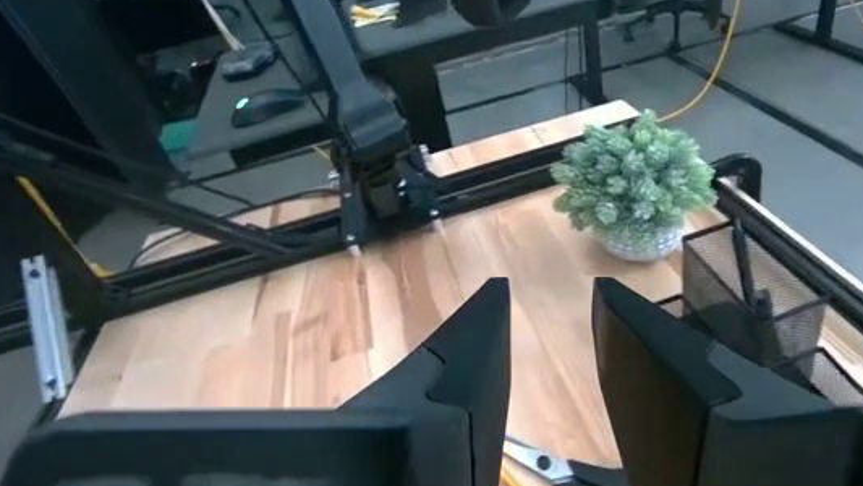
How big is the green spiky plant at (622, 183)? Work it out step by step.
Actual size: about 13.5 cm
Opposite edges: (569, 215), (694, 141)
Size in pixels = sqrt((694 - 569)^2 + (215 - 141)^2) = 145 px
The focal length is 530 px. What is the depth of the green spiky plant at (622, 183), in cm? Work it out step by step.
Depth = focal length * actual size / size in pixels = 530 * 13.5 / 145 = 49.3 cm
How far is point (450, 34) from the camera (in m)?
0.896
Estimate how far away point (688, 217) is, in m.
0.595
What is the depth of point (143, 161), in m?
2.685
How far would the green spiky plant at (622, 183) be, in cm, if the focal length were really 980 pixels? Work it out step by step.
Depth = focal length * actual size / size in pixels = 980 * 13.5 / 145 = 91.2 cm
